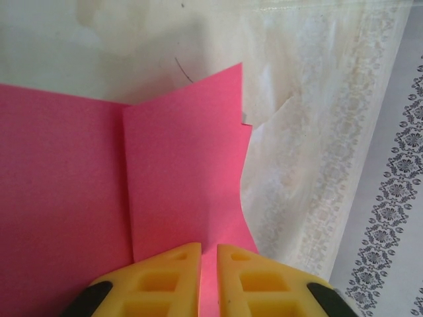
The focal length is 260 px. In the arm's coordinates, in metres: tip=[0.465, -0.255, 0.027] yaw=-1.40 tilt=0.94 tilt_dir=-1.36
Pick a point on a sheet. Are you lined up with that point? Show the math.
Sheet: at (178, 165)
Going straight down, the gripper lands at: (191, 245)
Offset right in the picture ≈ -0.005 m
Offset up in the picture ≈ 0.035 m
Picture right, in the arm's axes = (cos(yaw), sin(yaw)) = (cos(-1.40), sin(-1.40)) = (0.170, -0.985)
Picture up, in the arm's axes = (-sin(yaw), cos(yaw)) = (0.985, 0.170)
Move = offset right × picture right + offset up × picture up = -0.005 × (0.170, -0.985) + 0.035 × (0.985, 0.170) = (0.034, 0.011) m
Target = tip + move = (0.465, -0.255) + (0.034, 0.011) = (0.499, -0.244) m
Length of the move = √(0.034² + 0.011²) = 0.036 m
Lined up (within 0.02 m)? 0.036 ≥ 0.02, so no
